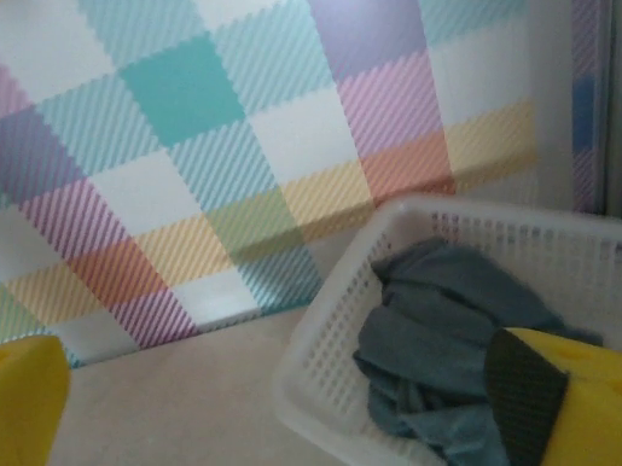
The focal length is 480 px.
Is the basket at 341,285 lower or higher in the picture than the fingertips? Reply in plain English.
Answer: In the picture, the basket at 341,285 appears higher than the fingertips.
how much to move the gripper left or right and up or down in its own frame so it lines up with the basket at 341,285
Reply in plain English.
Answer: It's 0.065 m right and 0.215 m down in the gripper's frame.
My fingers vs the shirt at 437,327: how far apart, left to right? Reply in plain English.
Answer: Just about 0.139 m right.
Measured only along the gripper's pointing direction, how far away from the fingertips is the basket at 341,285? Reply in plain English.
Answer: About 0.288 m along the axis.
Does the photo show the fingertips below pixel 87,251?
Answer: Yes.
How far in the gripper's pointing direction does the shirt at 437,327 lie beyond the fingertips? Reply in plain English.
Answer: It's 0.233 m.
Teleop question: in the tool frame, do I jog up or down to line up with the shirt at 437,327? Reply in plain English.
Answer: In the tool frame, pointing straight at the shirt at 437,327 requires the gripper to move down.
